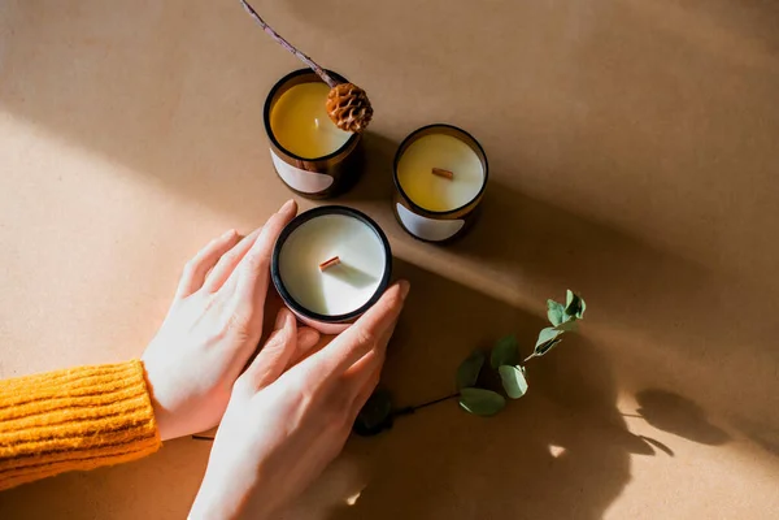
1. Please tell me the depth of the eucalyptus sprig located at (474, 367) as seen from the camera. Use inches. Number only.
29.8
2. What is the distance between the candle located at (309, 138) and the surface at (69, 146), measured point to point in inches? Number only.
7.8
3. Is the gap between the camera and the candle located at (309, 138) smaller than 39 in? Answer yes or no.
Yes
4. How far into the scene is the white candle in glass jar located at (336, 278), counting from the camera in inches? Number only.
28.8
